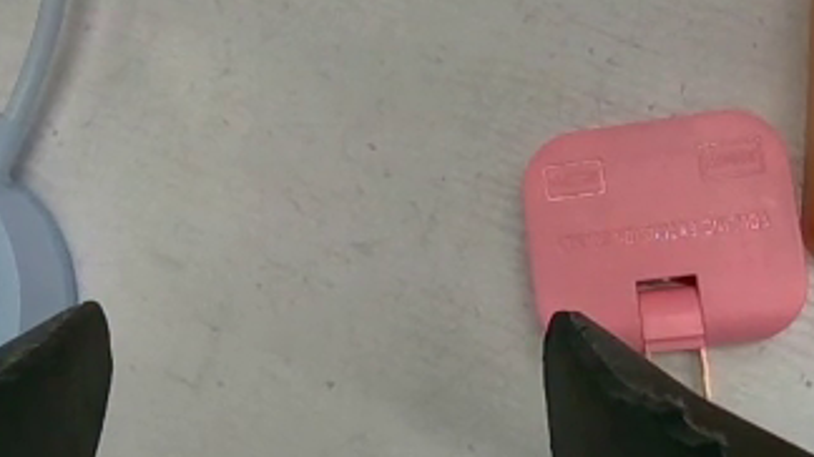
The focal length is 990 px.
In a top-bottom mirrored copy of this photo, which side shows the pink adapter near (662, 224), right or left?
right

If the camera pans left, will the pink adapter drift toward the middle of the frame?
no

